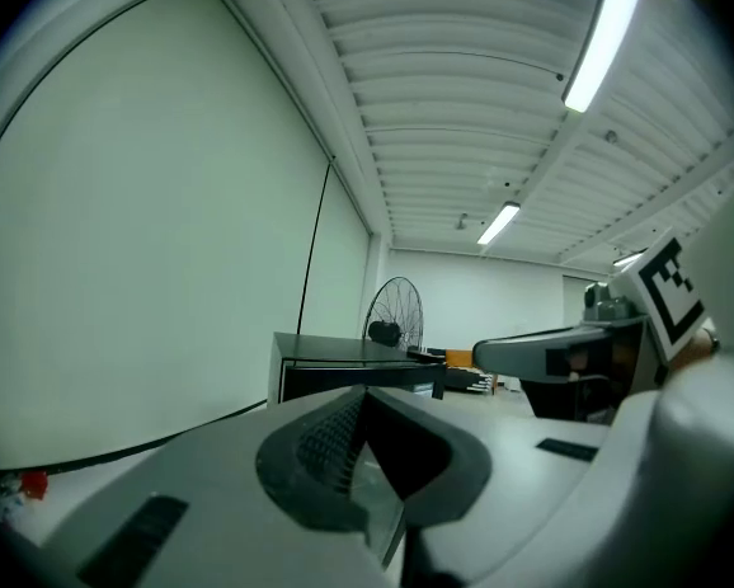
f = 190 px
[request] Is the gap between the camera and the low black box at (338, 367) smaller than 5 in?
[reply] No.
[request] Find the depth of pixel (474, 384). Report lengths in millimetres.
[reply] 3070 mm.
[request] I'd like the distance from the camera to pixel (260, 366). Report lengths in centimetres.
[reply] 107 cm.
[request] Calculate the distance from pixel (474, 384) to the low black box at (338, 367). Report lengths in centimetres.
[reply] 374 cm.
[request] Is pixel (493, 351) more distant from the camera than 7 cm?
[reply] Yes.
